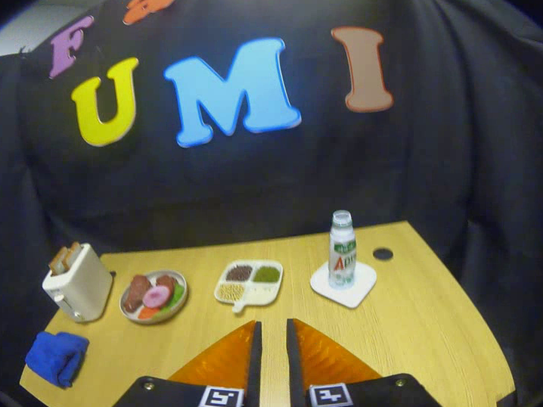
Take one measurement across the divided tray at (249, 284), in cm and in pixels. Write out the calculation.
True span ≈ 15.2 cm
Edge pixels: (216, 286), (280, 286)
Apparent span = 280 − 216 = 64 px
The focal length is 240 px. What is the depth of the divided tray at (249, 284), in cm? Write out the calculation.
Distance = focal length × true span / apparent span = 240 × 15.2 / 64 = 57.0 cm
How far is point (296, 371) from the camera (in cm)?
8.6
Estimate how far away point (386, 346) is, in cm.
35.3
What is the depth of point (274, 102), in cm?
55.5
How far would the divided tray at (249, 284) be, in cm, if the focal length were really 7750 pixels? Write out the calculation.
Distance = focal length × true span / apparent span = 7750 × 15.2 / 64 = 1840.6 cm
